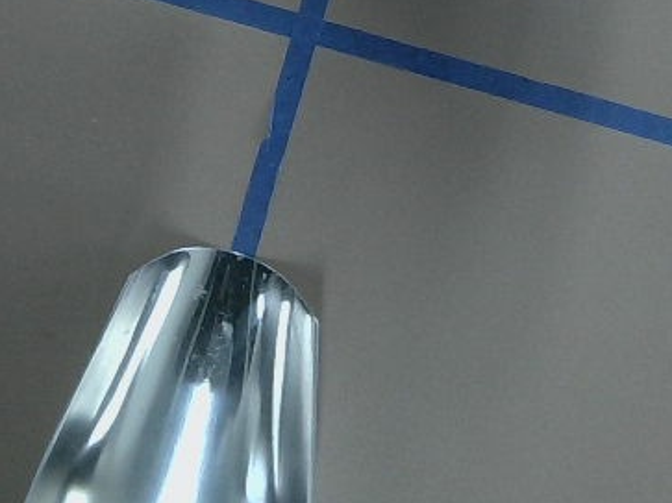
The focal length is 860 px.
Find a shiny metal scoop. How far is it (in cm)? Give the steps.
Pixel: (171, 489)
Opposite edges: (63, 419), (312, 429)
Span in the image = √((312 − 63)² + (429 − 419)²) = 249 px
Physical span ≈ 8.8 cm
Depth = focal length × physical span / span in the image = 860 × 8.8 / 249 = 30.4 cm
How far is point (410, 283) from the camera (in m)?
0.324
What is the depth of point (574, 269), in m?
0.325
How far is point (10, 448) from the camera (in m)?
0.321
